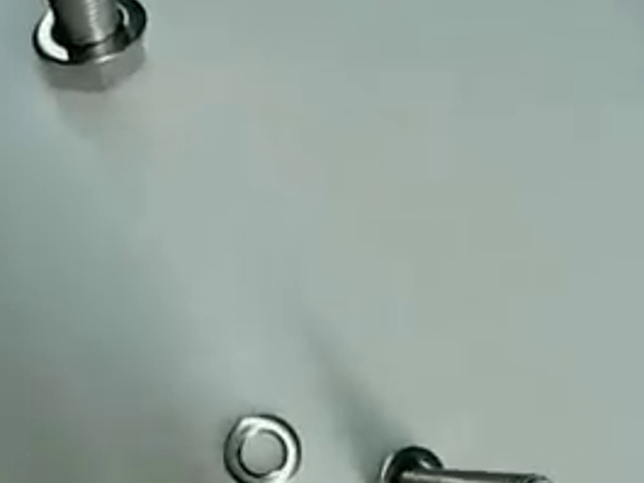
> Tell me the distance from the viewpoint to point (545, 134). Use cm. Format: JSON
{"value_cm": 19}
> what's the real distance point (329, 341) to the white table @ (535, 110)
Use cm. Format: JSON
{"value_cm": 13}
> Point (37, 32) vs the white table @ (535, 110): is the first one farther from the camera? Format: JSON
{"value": false}
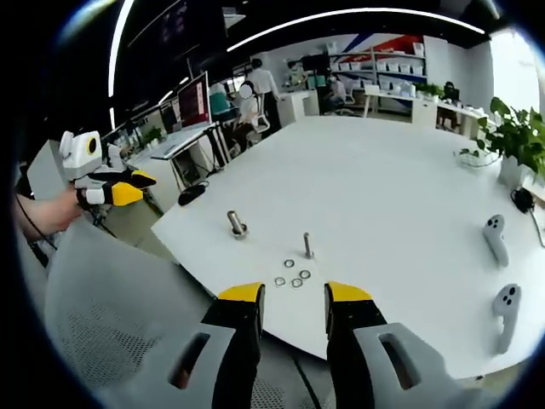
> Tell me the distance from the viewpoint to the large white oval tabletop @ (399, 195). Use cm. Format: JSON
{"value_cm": 38}
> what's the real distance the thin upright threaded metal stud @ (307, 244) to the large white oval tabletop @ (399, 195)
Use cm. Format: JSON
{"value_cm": 28}
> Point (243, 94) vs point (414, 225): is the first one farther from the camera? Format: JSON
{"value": true}
